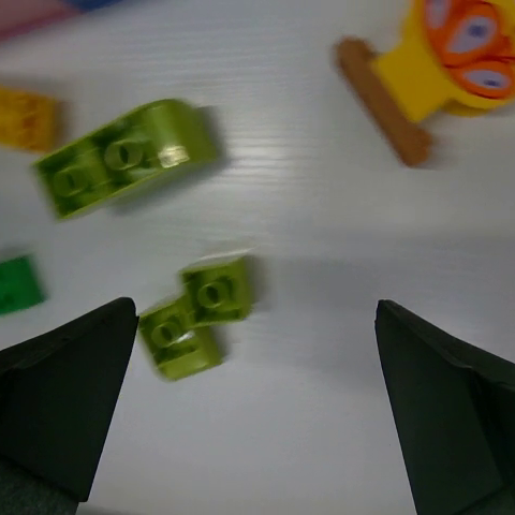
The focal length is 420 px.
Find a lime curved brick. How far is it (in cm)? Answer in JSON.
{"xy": [182, 351], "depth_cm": 23.4}
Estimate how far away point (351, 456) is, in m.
0.250
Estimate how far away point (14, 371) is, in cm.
8.2
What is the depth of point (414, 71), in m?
0.177
